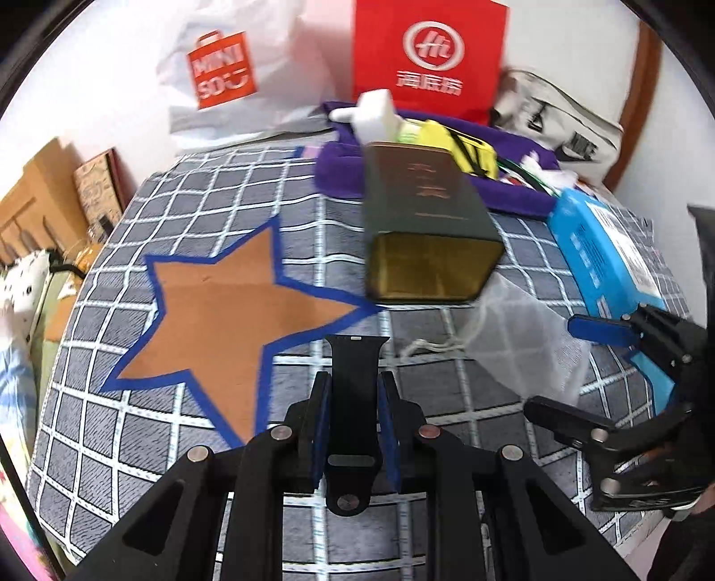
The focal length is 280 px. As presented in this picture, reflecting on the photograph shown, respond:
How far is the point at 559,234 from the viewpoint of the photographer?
22.9cm

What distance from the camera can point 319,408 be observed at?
9.3cm

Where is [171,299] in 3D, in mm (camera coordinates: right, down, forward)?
(-135, -9, 173)

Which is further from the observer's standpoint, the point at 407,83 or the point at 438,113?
the point at 438,113

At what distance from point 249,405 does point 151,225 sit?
0.726 feet

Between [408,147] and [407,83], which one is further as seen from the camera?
[407,83]

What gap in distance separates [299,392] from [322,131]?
0.366 m

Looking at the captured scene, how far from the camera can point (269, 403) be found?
139 millimetres

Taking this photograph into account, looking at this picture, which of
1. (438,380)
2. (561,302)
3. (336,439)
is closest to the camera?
(336,439)

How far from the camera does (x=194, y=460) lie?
0.061 m

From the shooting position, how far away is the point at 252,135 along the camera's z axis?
0.303 meters

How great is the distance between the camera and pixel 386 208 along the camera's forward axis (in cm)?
14.1

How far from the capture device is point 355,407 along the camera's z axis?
119 mm

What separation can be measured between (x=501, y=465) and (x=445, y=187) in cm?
15.5

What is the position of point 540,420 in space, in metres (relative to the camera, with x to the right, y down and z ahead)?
(0.099, 0.058, 0.112)

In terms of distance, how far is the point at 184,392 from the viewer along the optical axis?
13.8 cm

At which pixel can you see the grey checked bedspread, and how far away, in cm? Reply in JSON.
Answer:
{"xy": [178, 402], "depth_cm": 13.4}

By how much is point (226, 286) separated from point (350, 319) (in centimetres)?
9.2
